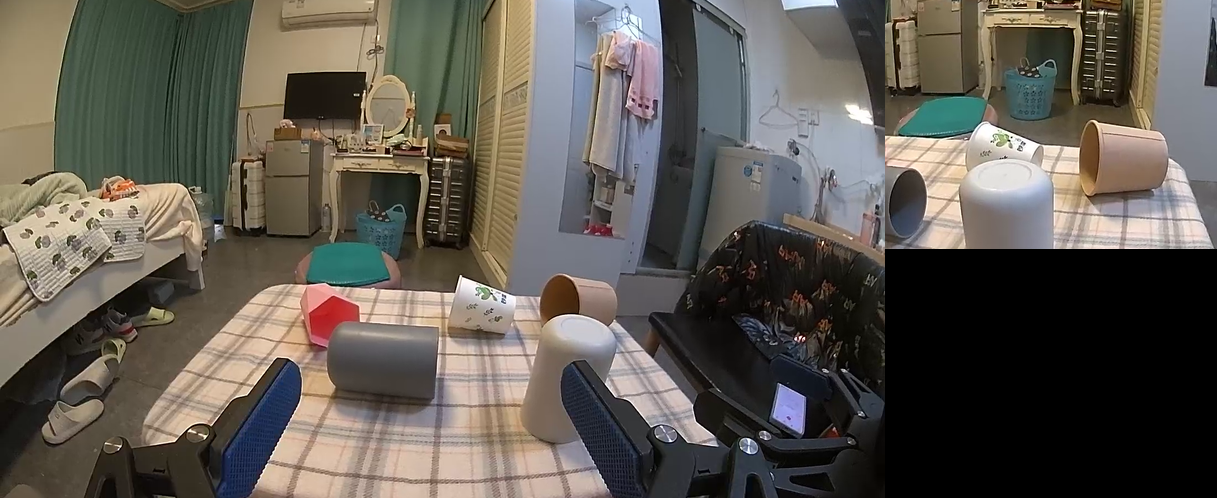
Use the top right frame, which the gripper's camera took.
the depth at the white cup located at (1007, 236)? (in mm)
232mm.
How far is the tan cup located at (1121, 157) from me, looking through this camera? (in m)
0.38m.
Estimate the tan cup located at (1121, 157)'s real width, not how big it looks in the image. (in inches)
3in.
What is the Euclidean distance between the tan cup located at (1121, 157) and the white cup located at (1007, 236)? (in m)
0.19m.
